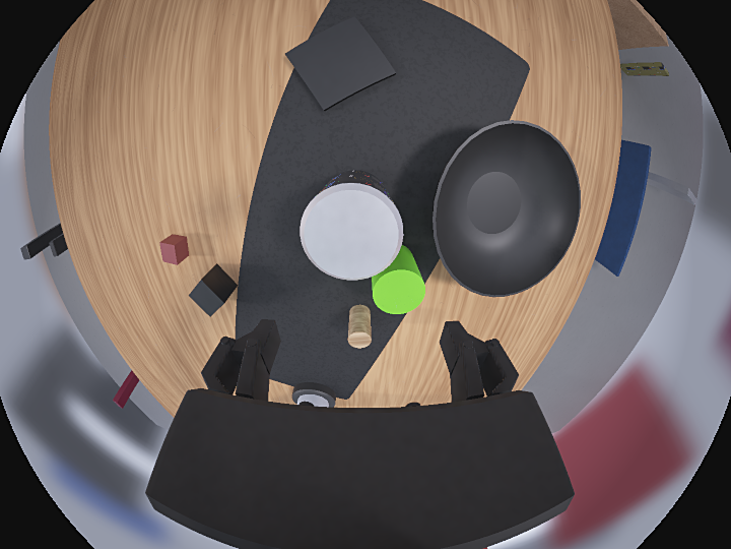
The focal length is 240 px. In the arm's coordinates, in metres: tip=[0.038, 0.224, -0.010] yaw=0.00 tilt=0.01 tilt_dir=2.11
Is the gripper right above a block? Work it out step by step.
Block: pixel (213, 290)
Where the gripper would land: (360, 272)
Error right in the picture ≈ -0.191 m
Error up in the picture ≈ -0.068 m
Picture right, in the arm's axes = (cos(yaw), sin(yaw)) = (cos(0.00), sin(0.00)) = (1.000, 0.000)
Picture up, in the arm's axes = (-sin(yaw), cos(yaw)) = (0.000, 1.000)
Move = error right * picture right + error up * picture up = -0.191 * (1.000, 0.000) + (-0.068) * (0.000, 1.000) = (-0.191, -0.068) m
Goal = tip + move = (0.038, 0.224) + (-0.191, -0.068) = (-0.153, 0.156) m
Length of the move = sqrt((-0.191)^2 + (-0.068)^2) = 0.203 m
Lined up (within 0.02 m)? 0.203 >= 0.02, so no
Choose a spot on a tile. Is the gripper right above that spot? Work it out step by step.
Tile: pixel (340, 62)
Where the gripper would land: (360, 272)
Error right in the picture ≈ -0.025 m
Error up in the picture ≈ 0.185 m
Picture right, in the arm's axes = (cos(yaw), sin(yaw)) = (cos(0.00), sin(0.00)) = (1.000, 0.000)
Picture up, in the arm's axes = (-sin(yaw), cos(yaw)) = (0.000, 1.000)
Move = error right * picture right + error up * picture up = -0.025 * (1.000, 0.000) + 0.185 * (0.000, 1.000) = (-0.025, 0.185) m
Goal = tip + move = (0.038, 0.224) + (-0.025, 0.185) = (0.013, 0.409) m
Length of the move = sqrt((-0.025)^2 + 0.185^2) = 0.187 m
Lined up (within 0.02 m)? 0.187 >= 0.02, so no
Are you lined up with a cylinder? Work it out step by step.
Cylinder: pixel (399, 285)
Where the gripper would land: (360, 272)
Error right in the picture ≈ 0.038 m
Error up in the picture ≈ -0.038 m
Picture right, in the arm's axes = (cos(yaw), sin(yaw)) = (cos(0.00), sin(0.00)) = (1.000, 0.000)
Picture up, in the arm's axes = (-sin(yaw), cos(yaw)) = (0.000, 1.000)
Move = error right * picture right + error up * picture up = 0.038 * (1.000, 0.000) + (-0.038) * (0.000, 1.000) = (0.038, -0.038) m
Goal = tip + move = (0.038, 0.224) + (0.038, -0.038) = (0.076, 0.186) m
Length of the move = sqrt(0.038^2 + (-0.038)^2) = 0.054 m
Lined up (within 0.02 m)? 0.054 >= 0.02, so no
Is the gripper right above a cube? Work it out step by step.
Cube: pixel (174, 249)
Where the gripper would land: (360, 272)
Error right in the picture ≈ -0.253 m
Error up in the picture ≈ -0.014 m (as if seen from straight overhead; perspective puts the point's pixel above the landing spot)
Picture right, in the arm's axes = (cos(yaw), sin(yaw)) = (cos(0.00), sin(0.00)) = (1.000, 0.000)
Picture up, in the arm's axes = (-sin(yaw), cos(yaw)) = (0.000, 1.000)
Move = error right * picture right + error up * picture up = -0.253 * (1.000, 0.000) + (-0.014) * (0.000, 1.000) = (-0.253, -0.014) m
Goal = tip + move = (0.038, 0.224) + (-0.253, -0.014) = (-0.215, 0.210) m
Length of the move = sqrt((-0.253)^2 + (-0.014)^2) = 0.253 m
Lined up (within 0.02 m)? 0.253 >= 0.02, so no
